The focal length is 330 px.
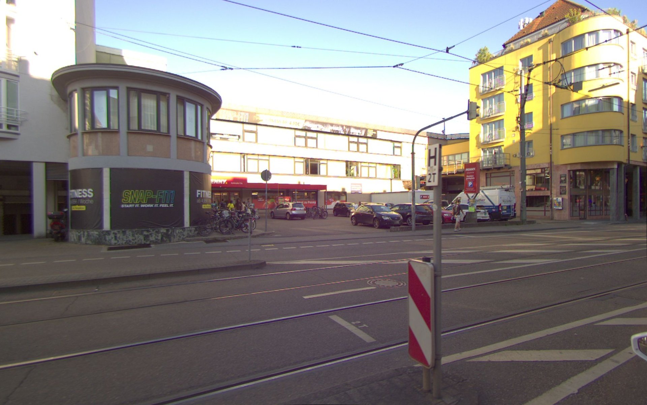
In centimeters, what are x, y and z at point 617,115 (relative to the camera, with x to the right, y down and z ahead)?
(2557, -747, 2907)

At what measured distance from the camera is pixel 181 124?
14.5 metres

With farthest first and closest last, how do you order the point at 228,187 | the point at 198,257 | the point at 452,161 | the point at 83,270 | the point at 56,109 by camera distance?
the point at 452,161 > the point at 228,187 > the point at 56,109 > the point at 198,257 > the point at 83,270

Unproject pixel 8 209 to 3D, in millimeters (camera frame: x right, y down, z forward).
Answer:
(-22512, 331, 23510)

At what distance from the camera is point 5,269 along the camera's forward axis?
8.09m

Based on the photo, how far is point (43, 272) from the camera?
7500 millimetres

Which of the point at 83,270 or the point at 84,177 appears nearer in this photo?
the point at 83,270

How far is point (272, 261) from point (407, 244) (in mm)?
5638

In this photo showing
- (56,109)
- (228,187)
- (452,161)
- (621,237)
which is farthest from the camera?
(452,161)

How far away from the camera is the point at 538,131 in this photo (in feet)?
106

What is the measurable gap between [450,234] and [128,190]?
1455 cm

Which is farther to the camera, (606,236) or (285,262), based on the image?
(606,236)

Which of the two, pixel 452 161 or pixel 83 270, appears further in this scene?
pixel 452 161

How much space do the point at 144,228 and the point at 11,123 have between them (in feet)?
27.4

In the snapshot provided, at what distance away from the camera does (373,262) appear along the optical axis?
28.8ft

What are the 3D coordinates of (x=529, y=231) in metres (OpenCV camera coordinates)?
(11.10, 1.37, 18.05)

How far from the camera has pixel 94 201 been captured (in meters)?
13.0

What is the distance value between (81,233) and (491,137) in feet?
122

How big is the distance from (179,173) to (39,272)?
289 inches

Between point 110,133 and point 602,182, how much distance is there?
1712 inches

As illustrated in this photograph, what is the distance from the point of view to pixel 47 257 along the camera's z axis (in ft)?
35.4

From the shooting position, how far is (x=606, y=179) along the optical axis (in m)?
29.3

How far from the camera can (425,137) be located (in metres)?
46.6
